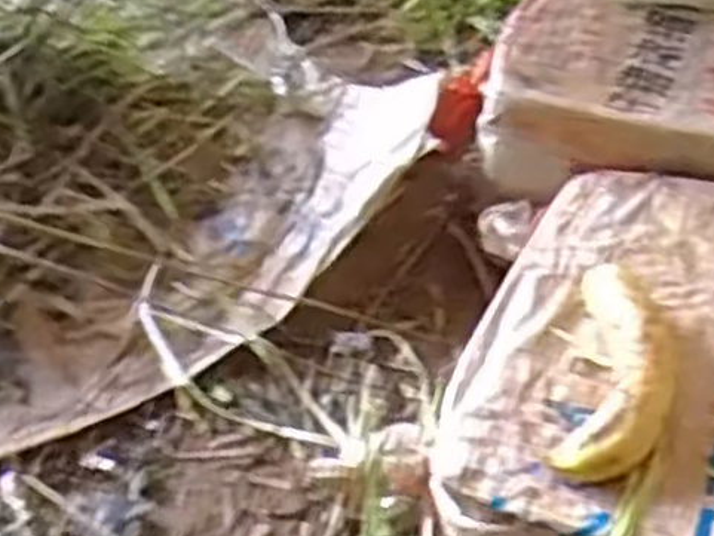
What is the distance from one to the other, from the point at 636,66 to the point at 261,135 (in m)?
0.452

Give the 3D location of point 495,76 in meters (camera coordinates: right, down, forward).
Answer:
(0.127, -0.176, 0.994)

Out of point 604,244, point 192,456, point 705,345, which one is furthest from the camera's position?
point 192,456

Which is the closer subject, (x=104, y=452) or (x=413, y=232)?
(x=104, y=452)

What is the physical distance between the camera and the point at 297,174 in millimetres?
1196

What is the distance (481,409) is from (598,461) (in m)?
0.096

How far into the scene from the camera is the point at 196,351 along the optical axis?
100.0cm

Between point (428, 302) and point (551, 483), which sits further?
point (428, 302)

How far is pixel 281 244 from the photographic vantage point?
3.651ft

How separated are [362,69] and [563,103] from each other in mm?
504

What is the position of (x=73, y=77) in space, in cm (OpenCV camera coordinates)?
(-32.0, -21.5, 124.0)

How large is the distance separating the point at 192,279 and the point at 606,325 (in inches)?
17.70

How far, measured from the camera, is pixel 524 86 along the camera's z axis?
3.118ft

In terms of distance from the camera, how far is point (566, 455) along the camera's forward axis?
26.56 inches

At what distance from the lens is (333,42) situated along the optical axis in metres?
1.465

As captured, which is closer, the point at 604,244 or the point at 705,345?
the point at 705,345

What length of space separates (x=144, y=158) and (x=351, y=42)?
0.379 metres

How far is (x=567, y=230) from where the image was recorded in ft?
2.808

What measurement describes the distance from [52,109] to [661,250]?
2.265 ft

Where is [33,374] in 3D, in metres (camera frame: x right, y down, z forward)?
(-0.298, 0.099, 1.016)

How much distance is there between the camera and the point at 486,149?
0.997m

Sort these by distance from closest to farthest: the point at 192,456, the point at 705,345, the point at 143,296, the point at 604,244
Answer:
the point at 705,345, the point at 604,244, the point at 192,456, the point at 143,296

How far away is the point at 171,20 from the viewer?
1488 mm
